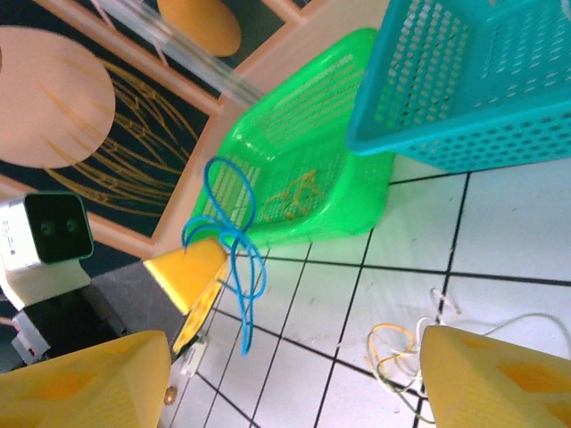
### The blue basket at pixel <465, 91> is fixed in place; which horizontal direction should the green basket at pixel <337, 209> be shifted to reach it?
right

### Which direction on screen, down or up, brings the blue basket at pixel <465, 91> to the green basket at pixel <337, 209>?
down

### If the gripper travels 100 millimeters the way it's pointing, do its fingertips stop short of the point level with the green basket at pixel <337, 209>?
yes

